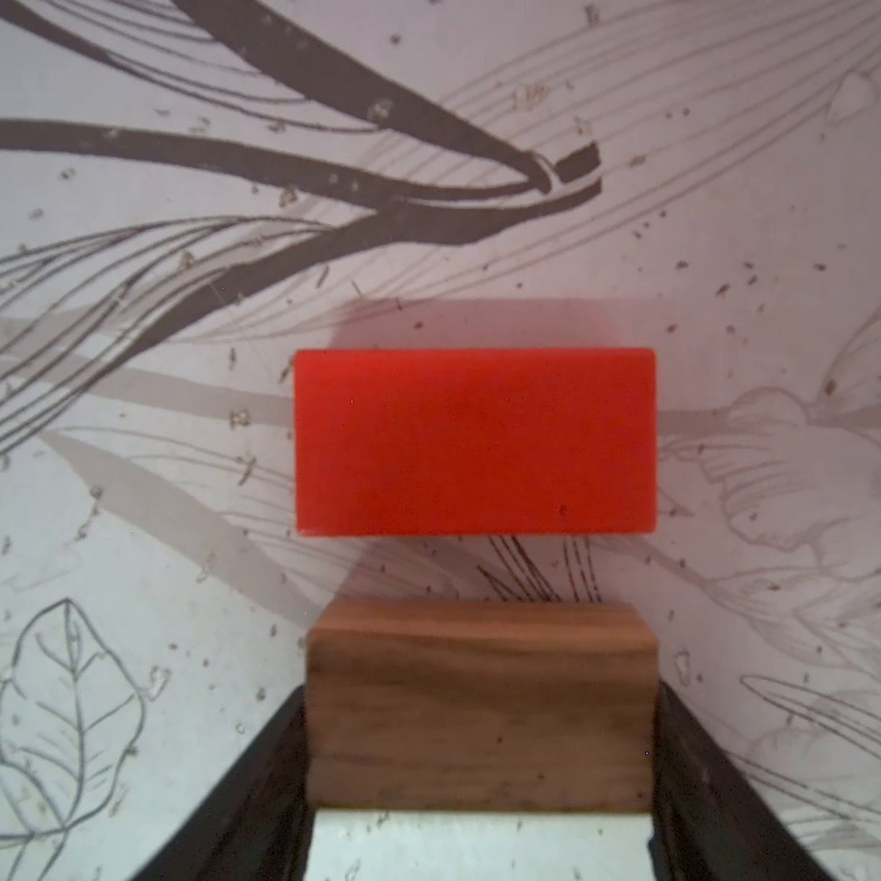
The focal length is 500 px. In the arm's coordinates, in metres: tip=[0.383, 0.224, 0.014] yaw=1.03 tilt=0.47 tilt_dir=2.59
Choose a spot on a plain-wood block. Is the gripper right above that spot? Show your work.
Plain-wood block: at (479, 669)
Where the gripper would land: (482, 715)
Offset right in the image ≈ -0.001 m
Offset up in the image ≈ 0.013 m
Image right, in the arm's axes = (cos(yaw), sin(yaw)) = (cos(1.03), sin(1.03)) = (0.515, 0.857)
Image up, in the arm's axes = (-sin(yaw), cos(yaw)) = (-0.857, 0.515)
Move = offset right × image right + offset up × image up = -0.001 × (0.515, 0.857) + 0.013 × (-0.857, 0.515) = (-0.012, 0.006) m
Target = tip + move = (0.383, 0.224) + (-0.012, 0.006) = (0.371, 0.230) m
Distance to move = √((-0.012)² + 0.006²) = 0.013 m
Lined up (within 0.02 m)? 0.013 < 0.02, so yes
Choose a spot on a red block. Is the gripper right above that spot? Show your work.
Red block: at (475, 442)
Where the gripper would land: (482, 715)
Offset right in the image ≈ -0.002 m
Offset up in the image ≈ 0.049 m
Image right, in the arm's axes = (cos(yaw), sin(yaw)) = (cos(1.03), sin(1.03)) = (0.515, 0.857)
Image up, in the arm's axes = (-sin(yaw), cos(yaw)) = (-0.857, 0.515)
Move = offset right × image right + offset up × image up = -0.002 × (0.515, 0.857) + 0.049 × (-0.857, 0.515) = (-0.043, 0.024) m
Target = tip + move = (0.383, 0.224) + (-0.043, 0.024) = (0.340, 0.248) m
Distance to move = √((-0.043)² + 0.024²) = 0.049 m
Lined up (within 0.02 m)? 0.049 ≥ 0.02, so no
